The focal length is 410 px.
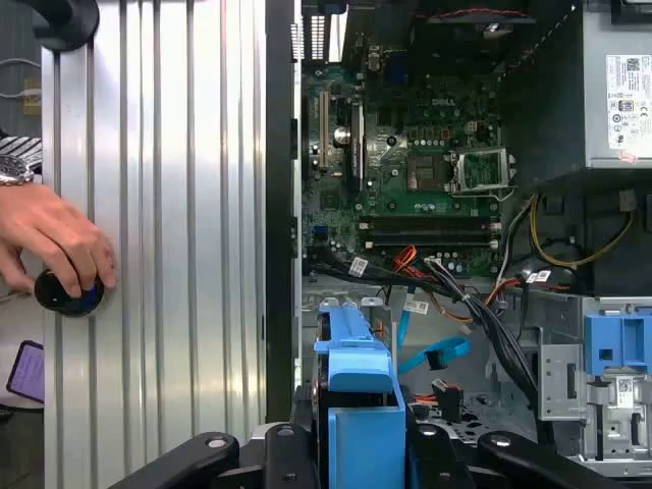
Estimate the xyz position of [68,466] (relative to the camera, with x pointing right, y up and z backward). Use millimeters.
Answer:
(-301, -257, -473)

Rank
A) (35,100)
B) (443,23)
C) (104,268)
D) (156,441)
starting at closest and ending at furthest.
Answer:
1. (443,23)
2. (104,268)
3. (156,441)
4. (35,100)

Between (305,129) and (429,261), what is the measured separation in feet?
0.67

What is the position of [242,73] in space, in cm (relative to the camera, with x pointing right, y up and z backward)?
(-9.7, 21.1, -48.5)

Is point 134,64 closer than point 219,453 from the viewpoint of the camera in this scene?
No

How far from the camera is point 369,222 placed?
45.1cm

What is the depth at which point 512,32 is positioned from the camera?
36.2 centimetres

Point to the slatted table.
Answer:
(174, 255)

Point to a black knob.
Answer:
(66,291)

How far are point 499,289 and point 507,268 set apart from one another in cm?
3.2

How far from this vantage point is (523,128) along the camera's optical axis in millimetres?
428

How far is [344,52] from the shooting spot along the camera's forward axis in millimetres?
446

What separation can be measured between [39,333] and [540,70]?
0.78 meters

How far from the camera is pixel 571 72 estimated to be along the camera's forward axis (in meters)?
0.35

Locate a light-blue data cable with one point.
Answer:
(434, 358)

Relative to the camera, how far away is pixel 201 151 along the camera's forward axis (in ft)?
1.58

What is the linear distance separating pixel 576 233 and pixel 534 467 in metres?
0.46

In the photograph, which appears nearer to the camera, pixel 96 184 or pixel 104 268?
pixel 104 268

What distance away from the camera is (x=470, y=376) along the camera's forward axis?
0.48 metres

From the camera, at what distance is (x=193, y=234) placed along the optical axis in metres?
0.48
